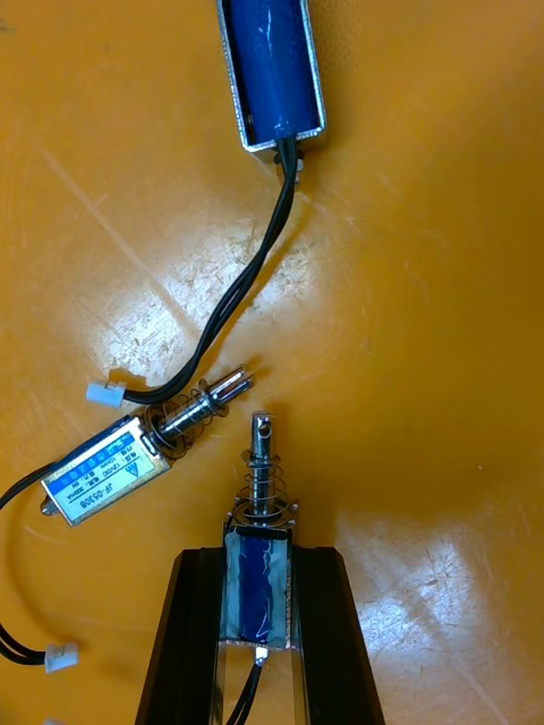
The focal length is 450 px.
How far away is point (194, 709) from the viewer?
2.50 inches

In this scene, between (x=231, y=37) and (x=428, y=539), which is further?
(x=428, y=539)

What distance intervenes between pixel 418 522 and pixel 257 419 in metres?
0.045

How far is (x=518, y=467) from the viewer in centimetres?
9.6

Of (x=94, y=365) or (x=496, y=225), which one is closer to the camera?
(x=496, y=225)

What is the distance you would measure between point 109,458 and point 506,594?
0.316 feet

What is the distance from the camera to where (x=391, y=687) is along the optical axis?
0.371 feet

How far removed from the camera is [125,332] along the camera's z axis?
10.5 centimetres

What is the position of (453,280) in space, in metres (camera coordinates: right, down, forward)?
(0.039, -0.015, 0.091)

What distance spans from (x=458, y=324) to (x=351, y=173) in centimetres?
3.8

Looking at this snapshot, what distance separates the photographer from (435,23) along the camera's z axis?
8.2cm

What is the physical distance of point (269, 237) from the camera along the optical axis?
0.295 ft

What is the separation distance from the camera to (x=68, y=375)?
110mm

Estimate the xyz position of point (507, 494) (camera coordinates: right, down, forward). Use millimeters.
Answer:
(55, 32, 98)

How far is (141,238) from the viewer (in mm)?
100

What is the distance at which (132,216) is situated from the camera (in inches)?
3.92

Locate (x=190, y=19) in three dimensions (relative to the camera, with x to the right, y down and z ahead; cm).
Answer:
(-1.4, -6.7, 8.9)

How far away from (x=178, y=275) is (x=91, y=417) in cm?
4.3

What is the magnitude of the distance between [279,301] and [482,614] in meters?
0.088

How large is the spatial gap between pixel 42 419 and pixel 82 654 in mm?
72
